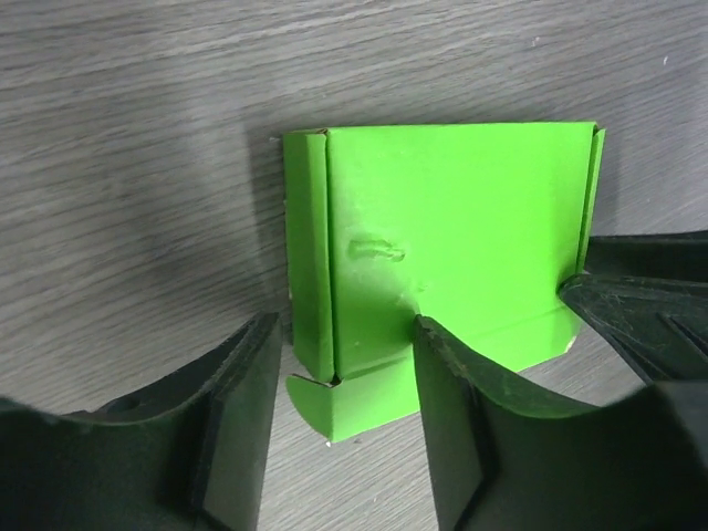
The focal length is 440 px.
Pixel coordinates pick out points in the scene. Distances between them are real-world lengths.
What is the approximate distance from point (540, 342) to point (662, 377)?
4.8cm

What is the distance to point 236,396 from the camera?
0.088 meters

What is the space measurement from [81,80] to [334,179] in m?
0.070

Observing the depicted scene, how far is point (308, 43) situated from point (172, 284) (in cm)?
8.7

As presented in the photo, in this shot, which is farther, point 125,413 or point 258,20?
point 258,20

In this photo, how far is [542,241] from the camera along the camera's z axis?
0.174m

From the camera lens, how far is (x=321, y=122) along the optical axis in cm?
14.5

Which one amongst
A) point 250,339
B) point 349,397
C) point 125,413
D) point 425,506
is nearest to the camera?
point 125,413

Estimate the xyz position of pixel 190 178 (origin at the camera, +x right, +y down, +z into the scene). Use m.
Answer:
(-0.050, -0.027, 0.131)

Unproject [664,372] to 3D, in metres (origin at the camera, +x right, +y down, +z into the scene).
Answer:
(0.126, 0.043, 0.175)

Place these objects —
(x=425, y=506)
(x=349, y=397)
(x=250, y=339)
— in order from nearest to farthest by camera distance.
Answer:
(x=250, y=339) → (x=349, y=397) → (x=425, y=506)

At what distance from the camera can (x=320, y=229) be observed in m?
0.126

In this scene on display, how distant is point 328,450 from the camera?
18.9cm

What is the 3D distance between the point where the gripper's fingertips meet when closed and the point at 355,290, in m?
0.018

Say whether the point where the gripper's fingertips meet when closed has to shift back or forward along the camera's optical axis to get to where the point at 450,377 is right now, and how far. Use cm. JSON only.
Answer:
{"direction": "back", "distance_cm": 6.0}

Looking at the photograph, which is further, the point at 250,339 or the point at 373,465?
the point at 373,465

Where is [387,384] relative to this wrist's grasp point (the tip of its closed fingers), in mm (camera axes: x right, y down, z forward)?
(15, 23, 3)

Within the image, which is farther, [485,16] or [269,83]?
[485,16]

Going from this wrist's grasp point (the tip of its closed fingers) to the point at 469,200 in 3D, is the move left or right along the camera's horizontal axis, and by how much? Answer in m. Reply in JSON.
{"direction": "right", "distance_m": 0.042}

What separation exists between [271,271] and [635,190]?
20.9cm

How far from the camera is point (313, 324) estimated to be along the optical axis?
13.9cm

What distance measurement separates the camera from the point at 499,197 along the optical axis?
15.5 centimetres

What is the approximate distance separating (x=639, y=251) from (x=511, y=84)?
0.094 m

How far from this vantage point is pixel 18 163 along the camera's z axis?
11.0cm

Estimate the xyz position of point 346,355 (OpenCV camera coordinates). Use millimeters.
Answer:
(-3, 28, 140)

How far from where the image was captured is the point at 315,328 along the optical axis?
0.137 meters

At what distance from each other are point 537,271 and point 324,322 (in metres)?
0.096
